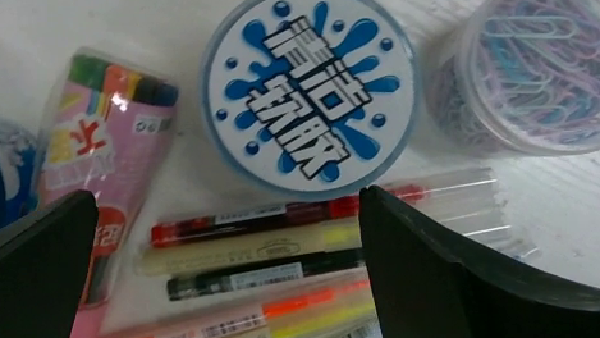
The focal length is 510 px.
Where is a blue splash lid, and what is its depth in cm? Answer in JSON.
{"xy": [311, 81], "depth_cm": 14.4}
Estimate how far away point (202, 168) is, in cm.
21.6
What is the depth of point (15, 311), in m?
0.098
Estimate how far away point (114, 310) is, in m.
0.219
